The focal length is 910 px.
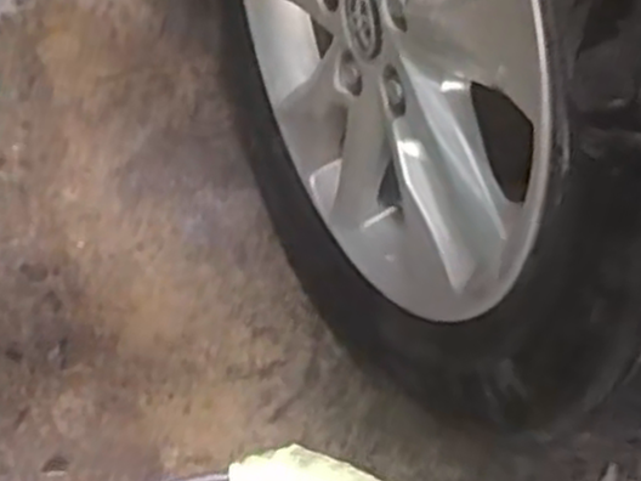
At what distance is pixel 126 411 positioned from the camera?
0.770m

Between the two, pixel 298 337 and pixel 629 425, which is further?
pixel 298 337

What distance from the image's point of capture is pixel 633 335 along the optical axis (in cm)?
44.5

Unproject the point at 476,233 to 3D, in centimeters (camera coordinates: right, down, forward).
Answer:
(10.2, -0.6, 60.4)

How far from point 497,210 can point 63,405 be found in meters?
0.407

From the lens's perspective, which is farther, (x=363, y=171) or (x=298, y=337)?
(x=298, y=337)

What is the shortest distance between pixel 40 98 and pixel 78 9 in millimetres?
171

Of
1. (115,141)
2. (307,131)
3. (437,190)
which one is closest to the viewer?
(437,190)

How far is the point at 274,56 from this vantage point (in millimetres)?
823

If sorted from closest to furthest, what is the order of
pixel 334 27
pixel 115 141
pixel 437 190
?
1. pixel 437 190
2. pixel 334 27
3. pixel 115 141

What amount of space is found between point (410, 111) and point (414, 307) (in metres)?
0.155

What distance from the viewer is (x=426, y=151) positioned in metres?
0.619

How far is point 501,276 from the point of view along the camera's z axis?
1.823 ft

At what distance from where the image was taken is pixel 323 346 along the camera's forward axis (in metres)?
0.828

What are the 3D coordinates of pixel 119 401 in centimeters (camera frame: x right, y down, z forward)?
(-16.9, 13.3, 77.6)

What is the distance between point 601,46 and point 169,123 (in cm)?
67.4

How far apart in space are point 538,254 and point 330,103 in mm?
286

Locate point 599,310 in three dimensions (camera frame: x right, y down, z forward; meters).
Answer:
(0.136, 0.033, 0.457)

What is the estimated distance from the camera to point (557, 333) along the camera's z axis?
0.496m

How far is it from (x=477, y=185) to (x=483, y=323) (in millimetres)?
88

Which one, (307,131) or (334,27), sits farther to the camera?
(307,131)

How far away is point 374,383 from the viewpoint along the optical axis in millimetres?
809

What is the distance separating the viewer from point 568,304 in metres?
0.479
